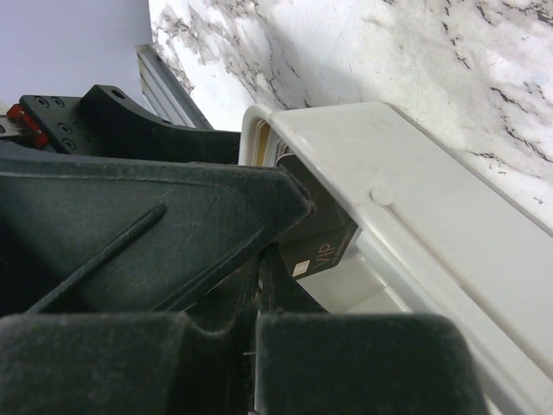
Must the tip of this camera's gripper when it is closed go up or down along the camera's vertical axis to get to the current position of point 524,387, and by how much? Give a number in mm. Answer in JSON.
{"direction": "down", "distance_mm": 22}

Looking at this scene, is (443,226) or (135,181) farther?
(443,226)

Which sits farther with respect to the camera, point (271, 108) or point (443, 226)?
point (271, 108)

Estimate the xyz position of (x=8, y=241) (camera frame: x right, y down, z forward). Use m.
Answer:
(-0.073, 0.009, 0.090)

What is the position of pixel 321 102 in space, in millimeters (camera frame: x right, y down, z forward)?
(23, -58, 183)

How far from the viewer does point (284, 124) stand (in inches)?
4.77

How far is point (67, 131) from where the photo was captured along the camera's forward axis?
0.153 m

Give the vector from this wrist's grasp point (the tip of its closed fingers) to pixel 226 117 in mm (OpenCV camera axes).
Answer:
(-39, -99, 141)

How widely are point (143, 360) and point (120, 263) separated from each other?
6.6cm

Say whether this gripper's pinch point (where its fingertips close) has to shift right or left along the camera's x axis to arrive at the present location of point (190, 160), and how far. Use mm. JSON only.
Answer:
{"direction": "left", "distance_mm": 41}

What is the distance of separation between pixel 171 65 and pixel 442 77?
31.8cm

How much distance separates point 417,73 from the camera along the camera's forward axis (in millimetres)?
130

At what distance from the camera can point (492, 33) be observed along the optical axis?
0.344ft

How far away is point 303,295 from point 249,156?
0.072 m

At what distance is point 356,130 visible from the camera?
128 millimetres

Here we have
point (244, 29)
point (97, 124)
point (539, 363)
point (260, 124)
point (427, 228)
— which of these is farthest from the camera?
point (244, 29)

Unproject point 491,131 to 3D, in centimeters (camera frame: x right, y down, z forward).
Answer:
(7.3, -2.7, 11.5)

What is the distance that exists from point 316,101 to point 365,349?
0.171 meters

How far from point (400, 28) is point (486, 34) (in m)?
0.034

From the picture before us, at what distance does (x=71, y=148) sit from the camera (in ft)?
0.485

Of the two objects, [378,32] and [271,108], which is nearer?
[378,32]

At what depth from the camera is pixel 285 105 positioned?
212 mm

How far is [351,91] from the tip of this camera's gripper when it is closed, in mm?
88

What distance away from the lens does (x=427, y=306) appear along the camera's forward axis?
3.52 inches

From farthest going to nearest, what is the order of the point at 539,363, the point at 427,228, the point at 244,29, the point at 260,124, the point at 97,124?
the point at 244,29, the point at 97,124, the point at 260,124, the point at 427,228, the point at 539,363

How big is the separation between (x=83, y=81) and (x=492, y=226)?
1.630ft

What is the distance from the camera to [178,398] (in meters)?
0.037
